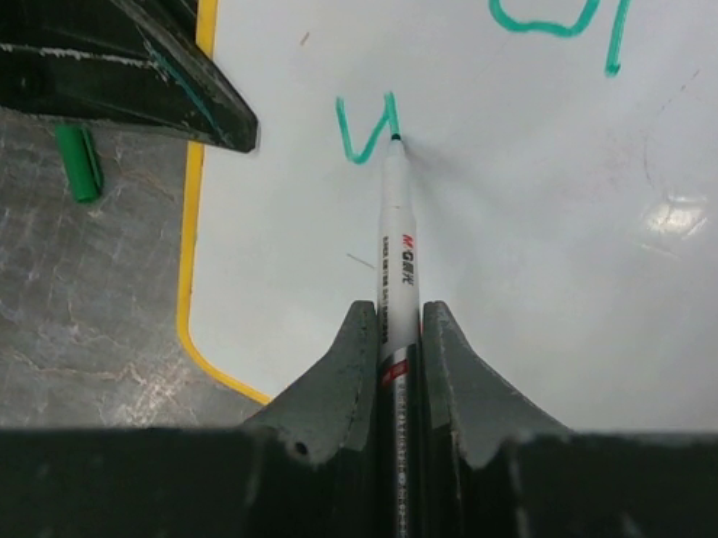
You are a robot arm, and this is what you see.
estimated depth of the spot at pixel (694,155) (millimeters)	153
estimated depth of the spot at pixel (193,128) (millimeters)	205
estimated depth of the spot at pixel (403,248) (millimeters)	156
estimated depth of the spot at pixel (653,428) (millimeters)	207
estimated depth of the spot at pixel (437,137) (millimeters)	180
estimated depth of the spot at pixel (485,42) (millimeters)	158
